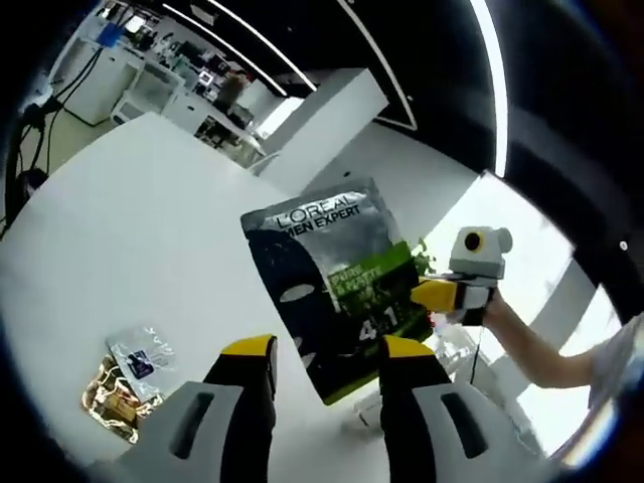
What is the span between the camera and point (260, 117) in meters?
5.022

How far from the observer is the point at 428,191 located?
2.662m

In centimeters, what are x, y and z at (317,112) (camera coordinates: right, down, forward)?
(-11.5, -168.8, 241.6)

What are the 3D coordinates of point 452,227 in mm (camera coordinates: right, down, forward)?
(1594, -176, 2362)

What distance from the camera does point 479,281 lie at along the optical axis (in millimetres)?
185

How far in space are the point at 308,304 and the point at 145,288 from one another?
0.604 feet

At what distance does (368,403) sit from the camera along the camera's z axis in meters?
0.253

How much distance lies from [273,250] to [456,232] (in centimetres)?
274.9

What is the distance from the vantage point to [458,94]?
1735mm

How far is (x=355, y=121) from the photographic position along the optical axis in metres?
2.754

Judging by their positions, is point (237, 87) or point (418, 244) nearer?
point (418, 244)

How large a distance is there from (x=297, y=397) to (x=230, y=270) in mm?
215

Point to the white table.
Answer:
(131, 221)

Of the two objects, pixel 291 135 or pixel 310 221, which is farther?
pixel 291 135

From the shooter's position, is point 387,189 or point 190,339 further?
point 387,189

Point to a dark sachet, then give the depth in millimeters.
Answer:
(337, 287), 143 millimeters

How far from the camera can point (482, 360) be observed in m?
1.220

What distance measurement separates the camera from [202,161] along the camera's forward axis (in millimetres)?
557

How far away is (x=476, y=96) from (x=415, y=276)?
2.702 m
